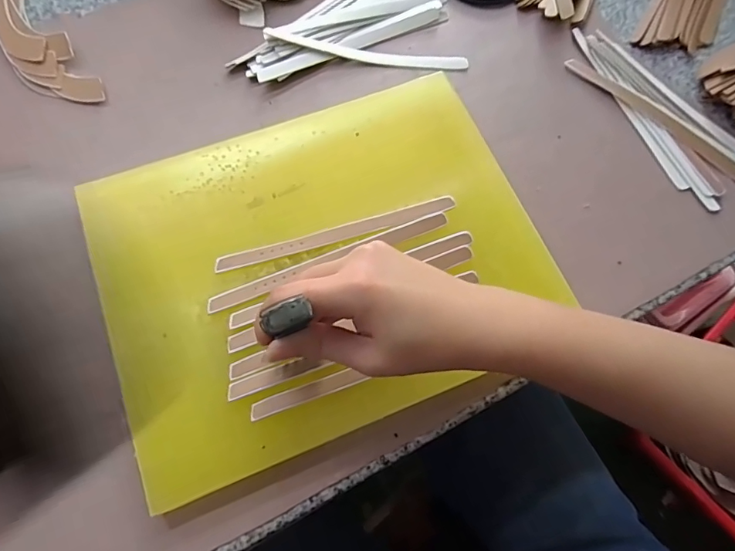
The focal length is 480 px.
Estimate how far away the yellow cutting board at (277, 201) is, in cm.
38.9
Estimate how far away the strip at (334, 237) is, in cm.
39.3
